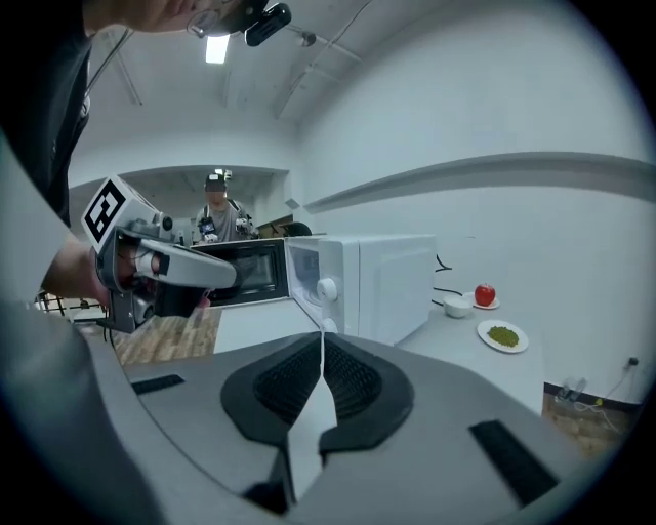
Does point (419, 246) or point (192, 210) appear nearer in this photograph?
point (419, 246)

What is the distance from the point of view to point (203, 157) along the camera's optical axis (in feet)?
5.713

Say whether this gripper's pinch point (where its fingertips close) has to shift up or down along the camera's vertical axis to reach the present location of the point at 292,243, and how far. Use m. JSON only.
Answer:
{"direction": "up", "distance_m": 0.104}

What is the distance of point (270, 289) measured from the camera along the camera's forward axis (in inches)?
23.40

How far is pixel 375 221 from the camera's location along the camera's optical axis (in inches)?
61.61

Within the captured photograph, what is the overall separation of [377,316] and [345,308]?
8.0 centimetres

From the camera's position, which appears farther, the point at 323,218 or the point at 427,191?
the point at 323,218

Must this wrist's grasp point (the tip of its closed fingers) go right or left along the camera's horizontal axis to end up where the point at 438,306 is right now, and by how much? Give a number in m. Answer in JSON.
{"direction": "right", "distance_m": 0.415}

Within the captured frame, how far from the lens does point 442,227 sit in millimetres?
1009

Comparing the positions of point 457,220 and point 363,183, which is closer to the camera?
point 457,220

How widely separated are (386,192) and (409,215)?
33.6 centimetres

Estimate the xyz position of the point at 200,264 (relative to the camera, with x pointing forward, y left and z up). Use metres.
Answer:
(0.127, 0.122, -0.005)

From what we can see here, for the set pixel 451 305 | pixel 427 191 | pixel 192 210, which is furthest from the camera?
pixel 192 210

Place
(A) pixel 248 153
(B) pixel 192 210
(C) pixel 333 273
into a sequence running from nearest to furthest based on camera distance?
(C) pixel 333 273, (A) pixel 248 153, (B) pixel 192 210

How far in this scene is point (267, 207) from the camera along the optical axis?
462.5 centimetres

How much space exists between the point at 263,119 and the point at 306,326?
127.86 inches

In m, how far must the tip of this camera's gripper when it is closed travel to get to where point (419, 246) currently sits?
0.296

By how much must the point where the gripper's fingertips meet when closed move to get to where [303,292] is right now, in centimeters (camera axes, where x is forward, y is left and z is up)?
(46.2, 7.4, -7.5)

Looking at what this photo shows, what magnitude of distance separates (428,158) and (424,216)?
0.452 m

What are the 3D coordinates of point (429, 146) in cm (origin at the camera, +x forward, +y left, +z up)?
(83.8, -74.5, 80.4)

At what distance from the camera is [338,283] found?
226 millimetres

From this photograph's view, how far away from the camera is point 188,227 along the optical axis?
3.821 metres

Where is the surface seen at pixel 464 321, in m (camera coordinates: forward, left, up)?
(0.362, -0.427, -0.193)

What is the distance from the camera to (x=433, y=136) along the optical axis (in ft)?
2.612

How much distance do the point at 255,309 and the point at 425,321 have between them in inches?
22.91

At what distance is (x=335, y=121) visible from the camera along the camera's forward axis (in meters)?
1.585

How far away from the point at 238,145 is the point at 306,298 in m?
2.794
